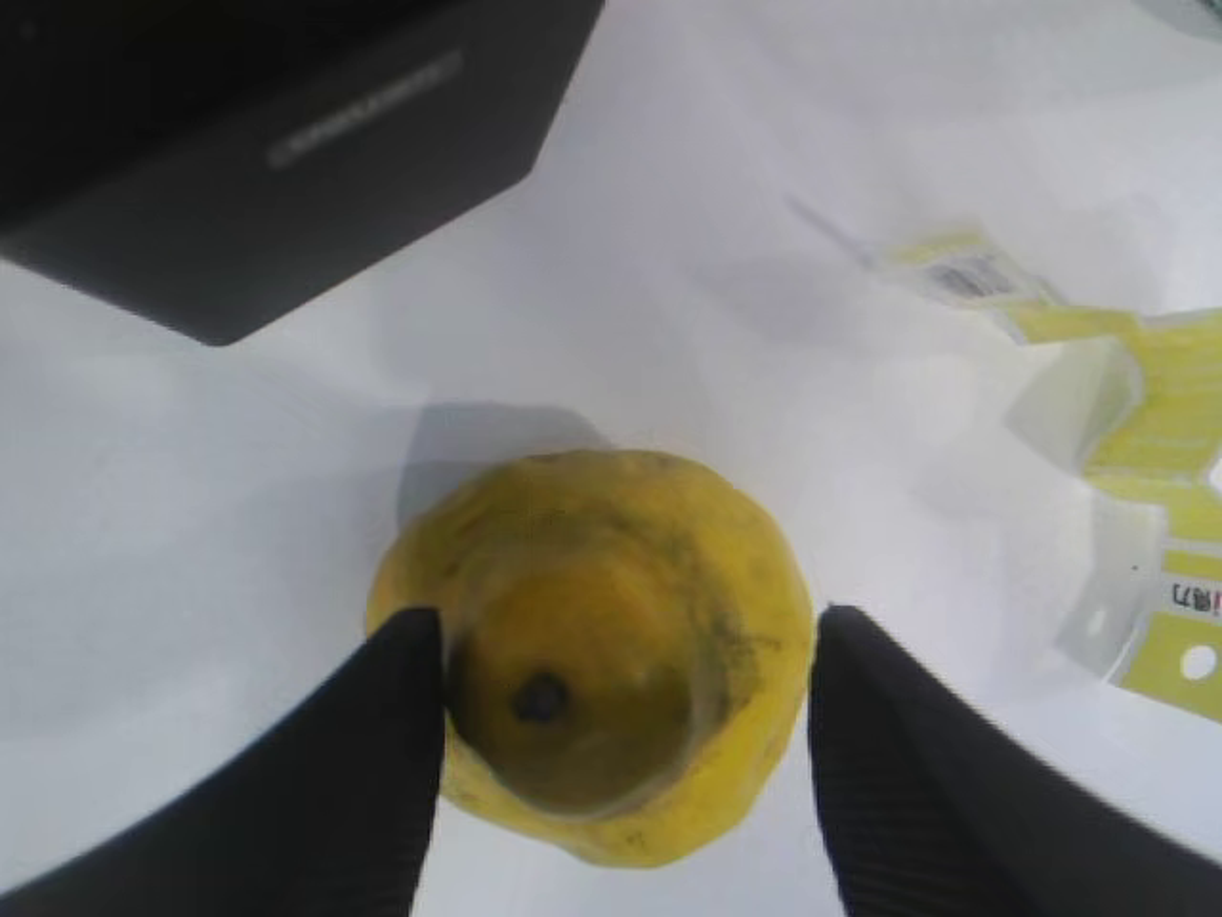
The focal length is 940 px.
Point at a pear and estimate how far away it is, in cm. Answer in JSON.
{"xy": [610, 725], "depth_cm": 10.4}
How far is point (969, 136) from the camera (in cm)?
21.0
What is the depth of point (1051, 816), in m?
0.073
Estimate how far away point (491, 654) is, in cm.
10.6
